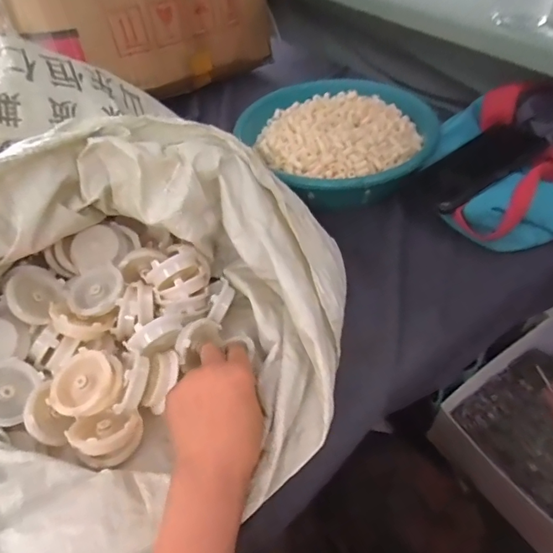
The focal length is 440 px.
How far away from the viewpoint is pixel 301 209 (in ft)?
1.46

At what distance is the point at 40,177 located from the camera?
0.40 metres

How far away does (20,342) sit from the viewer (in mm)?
431

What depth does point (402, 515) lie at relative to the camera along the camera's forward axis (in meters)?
0.44

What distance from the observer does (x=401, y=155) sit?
1.849 feet

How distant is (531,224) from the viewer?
50.5 cm

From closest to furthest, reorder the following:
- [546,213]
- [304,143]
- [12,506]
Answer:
[12,506], [546,213], [304,143]

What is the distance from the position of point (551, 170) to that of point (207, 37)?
560 mm

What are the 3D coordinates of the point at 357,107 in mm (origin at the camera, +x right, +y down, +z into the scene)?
(115, -241, 628)

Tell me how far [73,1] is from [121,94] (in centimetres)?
18.1

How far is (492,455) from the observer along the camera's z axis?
2.266ft

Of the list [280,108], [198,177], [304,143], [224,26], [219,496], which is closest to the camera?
[219,496]

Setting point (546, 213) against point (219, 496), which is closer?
point (219, 496)

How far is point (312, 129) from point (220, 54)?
28.5 cm

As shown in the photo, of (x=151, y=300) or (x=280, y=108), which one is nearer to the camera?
(x=151, y=300)

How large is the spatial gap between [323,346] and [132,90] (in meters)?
0.44

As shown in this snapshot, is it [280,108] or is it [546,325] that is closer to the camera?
[280,108]

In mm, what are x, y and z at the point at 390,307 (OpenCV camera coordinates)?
(120, 32, 465)

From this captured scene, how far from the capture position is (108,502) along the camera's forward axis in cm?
33.5

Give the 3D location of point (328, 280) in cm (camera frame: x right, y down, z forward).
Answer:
(5.0, 0.4, 42.1)

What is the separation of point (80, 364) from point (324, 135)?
1.307 ft

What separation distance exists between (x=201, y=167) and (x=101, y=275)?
0.495ft

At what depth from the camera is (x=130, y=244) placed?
1.625ft
